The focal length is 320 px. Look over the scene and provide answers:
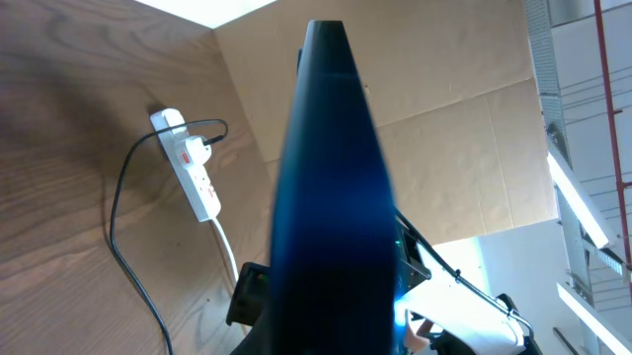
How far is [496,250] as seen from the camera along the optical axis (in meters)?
3.74

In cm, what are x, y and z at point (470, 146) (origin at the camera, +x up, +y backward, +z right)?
(8.7, -88.1, 41.9)

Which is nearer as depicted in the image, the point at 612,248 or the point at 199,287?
the point at 199,287

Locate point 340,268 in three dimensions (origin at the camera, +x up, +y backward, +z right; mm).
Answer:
(-13, -46, 3)

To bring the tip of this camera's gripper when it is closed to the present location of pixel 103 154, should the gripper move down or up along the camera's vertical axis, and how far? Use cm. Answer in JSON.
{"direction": "up", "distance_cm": 6.5}

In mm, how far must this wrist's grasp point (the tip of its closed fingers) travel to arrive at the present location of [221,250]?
573

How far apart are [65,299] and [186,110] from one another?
1.347 ft

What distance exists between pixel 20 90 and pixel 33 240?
16.1 centimetres

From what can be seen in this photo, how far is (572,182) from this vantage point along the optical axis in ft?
10.42

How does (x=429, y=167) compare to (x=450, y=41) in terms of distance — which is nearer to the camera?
(x=450, y=41)

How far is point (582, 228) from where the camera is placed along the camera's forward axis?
11.164 feet

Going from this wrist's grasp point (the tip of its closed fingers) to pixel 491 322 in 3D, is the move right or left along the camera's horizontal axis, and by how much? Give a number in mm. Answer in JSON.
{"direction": "right", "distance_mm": 190}

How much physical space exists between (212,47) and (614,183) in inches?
160.68

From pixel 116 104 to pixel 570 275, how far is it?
15.573ft

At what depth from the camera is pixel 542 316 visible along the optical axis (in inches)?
153.59

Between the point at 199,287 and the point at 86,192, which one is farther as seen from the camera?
the point at 199,287

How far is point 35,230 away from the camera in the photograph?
313 millimetres

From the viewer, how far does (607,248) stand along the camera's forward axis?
3.23 metres

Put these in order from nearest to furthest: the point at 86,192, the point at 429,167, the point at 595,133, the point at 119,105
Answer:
the point at 86,192 → the point at 119,105 → the point at 429,167 → the point at 595,133

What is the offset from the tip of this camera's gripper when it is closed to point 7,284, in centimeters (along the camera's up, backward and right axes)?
(-6.0, -18.5, -27.3)

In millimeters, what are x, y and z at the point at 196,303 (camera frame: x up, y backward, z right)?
(-200, -509, -196)

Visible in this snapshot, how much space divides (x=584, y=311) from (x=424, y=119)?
4.08 meters

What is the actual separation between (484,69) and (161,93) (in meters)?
0.76

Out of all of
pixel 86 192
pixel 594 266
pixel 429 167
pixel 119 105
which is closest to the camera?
pixel 86 192

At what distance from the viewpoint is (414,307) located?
0.33 metres

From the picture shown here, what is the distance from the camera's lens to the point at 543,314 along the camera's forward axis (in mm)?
3891

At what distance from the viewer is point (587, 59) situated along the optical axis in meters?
2.98
